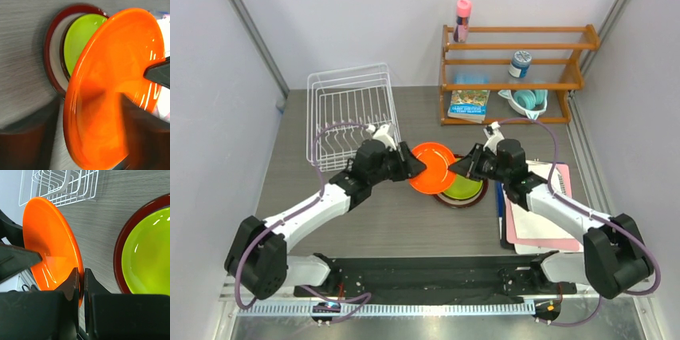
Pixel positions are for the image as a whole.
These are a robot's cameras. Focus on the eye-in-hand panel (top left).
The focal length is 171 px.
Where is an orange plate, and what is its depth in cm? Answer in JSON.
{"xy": [108, 86], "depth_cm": 16.6}
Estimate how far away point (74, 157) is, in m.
0.119
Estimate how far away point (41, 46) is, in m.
0.282
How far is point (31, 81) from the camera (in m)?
0.269
